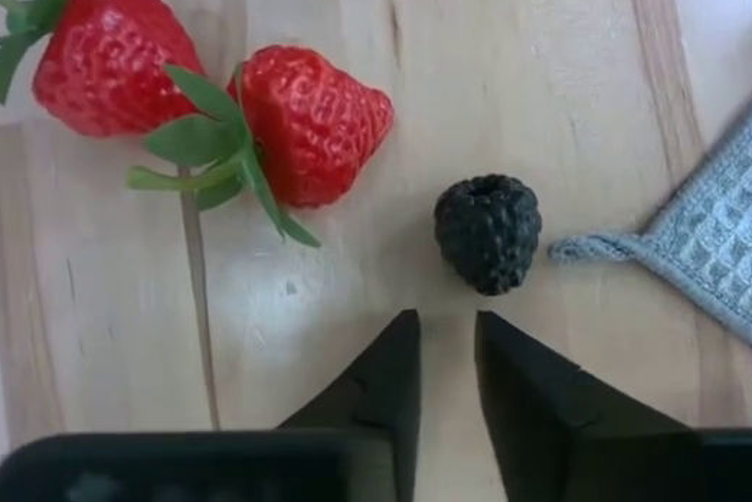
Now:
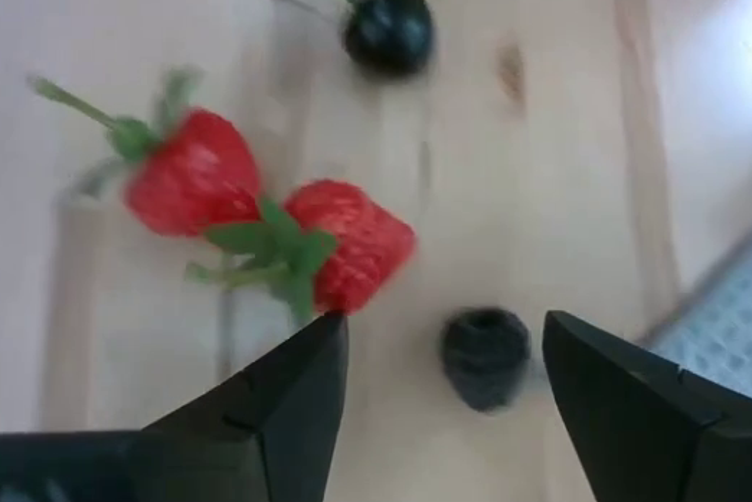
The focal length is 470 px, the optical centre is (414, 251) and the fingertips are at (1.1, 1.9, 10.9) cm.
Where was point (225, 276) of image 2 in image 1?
[182, 180]
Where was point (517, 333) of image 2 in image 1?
[523, 198]
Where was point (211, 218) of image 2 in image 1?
[140, 100]
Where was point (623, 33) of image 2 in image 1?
out of view
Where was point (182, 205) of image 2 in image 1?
[99, 85]
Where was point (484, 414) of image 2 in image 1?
[495, 298]
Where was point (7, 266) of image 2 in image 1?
out of view
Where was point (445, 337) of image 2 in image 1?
[438, 212]
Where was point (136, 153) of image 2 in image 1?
[31, 28]
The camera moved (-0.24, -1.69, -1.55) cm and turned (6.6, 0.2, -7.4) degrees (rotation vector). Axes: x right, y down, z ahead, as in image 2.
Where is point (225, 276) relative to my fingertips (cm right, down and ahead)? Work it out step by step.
Match in image 1: (182, 180)
Lens distortion: small
With the camera's turn undone = (182, 180) rotated by (-6.6, -0.2, 7.4) degrees = (191, 206)
Parallax in y = 206 − 276 = -70 px
Pixels from centre = 206 − 251 = -45 px
Depth = (focal length × move down − pixels from centre × move ahead) ÷ parallax = (470 × (-1.69) − (-45) × (-1.55)) ÷ (-70) = (-794.3 − 69.75) ÷ (-70) = -864.05 ÷ (-70) = 12.3 cm
Right of the camera = (x − centre x) × depth ÷ focal length = (225 − 414) × 12.3 ÷ 470 = -4.9 cm
Down from the camera = (y − centre y) × depth ÷ focal length = (276 − 251) × 12.3 ÷ 470 = 0.7 cm
From the fingertips = (right, down, depth) − fingertips = (-4.9, 0.7, 12.3) − (1.1, 1.9, 10.9) = (-6.0, -1.2, 1.4) cm
Between the fingers? no
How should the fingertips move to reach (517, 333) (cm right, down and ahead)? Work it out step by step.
Match in image 1: (523, 198)
Lens distortion: small
With the camera's turn undone = (523, 198) rotated by (-6.6, -0.2, 7.4) degrees = (523, 267)
Parallax in y = 267 − 333 = -66 px
Pixels from centre = 267 − 251 = 16 px
Depth = (focal length × move down − pixels from centre × move ahead) ÷ parallax = (470 × (-1.69) − 16 × (-1.55)) ÷ (-66) = (-794.3 − (-24.8)) ÷ (-66) = -769.5 ÷ (-66) = 11.7 cm
Right of the camera = (x − centre x) × depth ÷ focal length = (517 − 414) × 11.7 ÷ 470 = 2.6 cm
Down from the camera = (y − centre y) × depth ÷ focal length = (333 − 251) × 11.7 ÷ 470 = 2.0 cm
From the fingertips = (right, down, depth) − fingertips = (2.6, 2.0, 11.7) − (1.1, 1.9, 10.9) = (1.5, 0.1, 0.8) cm
Between the fingers? maybe
